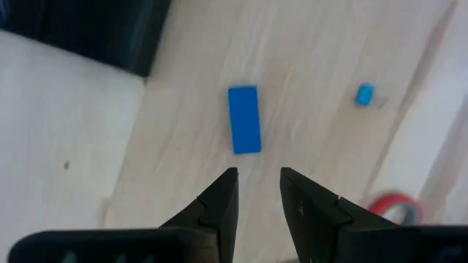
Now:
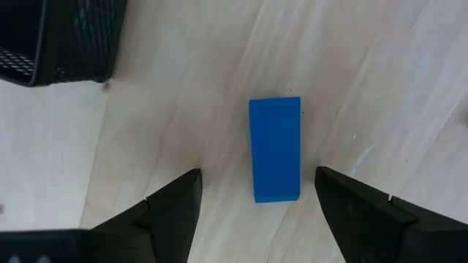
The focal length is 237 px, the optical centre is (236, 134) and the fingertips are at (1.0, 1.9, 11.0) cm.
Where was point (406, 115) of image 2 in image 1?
[317, 98]
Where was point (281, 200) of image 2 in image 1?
[250, 152]
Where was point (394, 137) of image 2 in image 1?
[312, 112]
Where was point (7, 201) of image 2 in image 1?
[72, 160]
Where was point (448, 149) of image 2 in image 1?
[343, 119]
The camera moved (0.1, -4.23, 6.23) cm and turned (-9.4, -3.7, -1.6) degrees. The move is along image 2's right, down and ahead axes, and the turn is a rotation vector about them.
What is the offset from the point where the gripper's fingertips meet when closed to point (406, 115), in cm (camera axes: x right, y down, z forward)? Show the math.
Same point in image 1: (317, 98)
Lens distortion: small
Corrected for the turn = (317, 98) rotated by (9.4, 3.7, 1.6) degrees = (340, 58)
Parallax in x = 340 - 406 = -66 px
Pixels from centre = 340 - 236 = 104 px
Depth = (focal length * move right - pixels from centre * move ahead) / parallax = (237 * 0.1 - 104 * 6.23) / (-66) = (23.7 - 647.92) / (-66) = -624.22 / (-66) = 9.5 cm
Right of the camera = (x - centre x) * depth / focal length = (406 - 236) * 9.5 / 237 = 6.8 cm
Down from the camera = (y - centre y) * depth / focal length = (115 - 134) * 9.5 / 237 = -0.8 cm
Offset = (right, down, depth) - fingertips = (6.8, -0.8, 9.5) - (1.0, 1.9, 11.0) = (5.8, -2.7, -1.5) cm
Is that point where the fingertips would close? no
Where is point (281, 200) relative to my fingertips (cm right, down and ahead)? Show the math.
Same point in image 1: (250, 152)
Lens distortion: small
Corrected for the turn = (250, 152) rotated by (9.4, 3.7, 1.6) degrees = (266, 114)
Parallax in y = 114 - 200 = -86 px
Pixels from centre = 114 - 134 = -20 px
Depth = (focal length * move down - pixels from centre * move ahead) / parallax = (237 * (-4.23) - (-20) * 6.23) / (-86) = (-1002.51 - (-124.6)) / (-86) = -877.91 / (-86) = 10.2 cm
Right of the camera = (x - centre x) * depth / focal length = (281 - 236) * 10.2 / 237 = 1.9 cm
Down from the camera = (y - centre y) * depth / focal length = (200 - 134) * 10.2 / 237 = 2.8 cm
Offset = (right, down, depth) - fingertips = (1.9, 2.8, 10.2) - (1.0, 1.9, 11.0) = (0.9, 0.9, -0.8) cm
Is that point where the fingertips would close? yes
